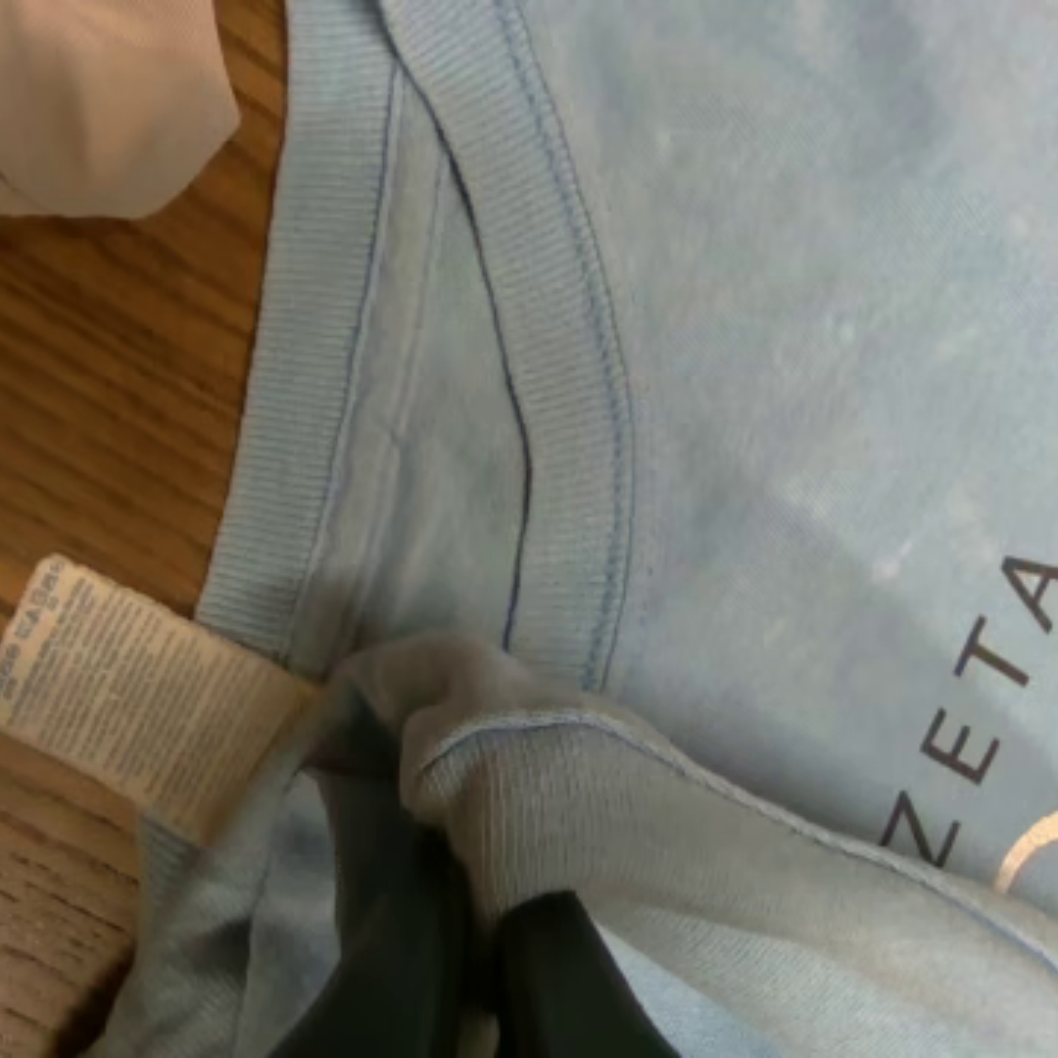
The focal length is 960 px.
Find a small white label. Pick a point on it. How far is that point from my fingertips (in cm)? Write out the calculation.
Where the fingertips would meet: at (475, 869), depth ≈ 9.5 cm
Small white label: at (119, 689), depth ≈ 14.1 cm
Ahead = object depth - fingertip depth = 14.1 - 9.5 = 4.6 cm
Right of the fingertips ≈ -5.3 cm
Down from the fingertips ≈ -1.0 cm
Distance = √(ahead² + right² + down²) = √(4.6² + (-5.3)² + (-1.0)²) = 7.1 cm
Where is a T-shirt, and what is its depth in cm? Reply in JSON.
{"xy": [839, 362], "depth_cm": 15.8}
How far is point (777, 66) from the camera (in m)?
0.153
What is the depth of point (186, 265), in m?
0.139
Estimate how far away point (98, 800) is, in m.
0.142
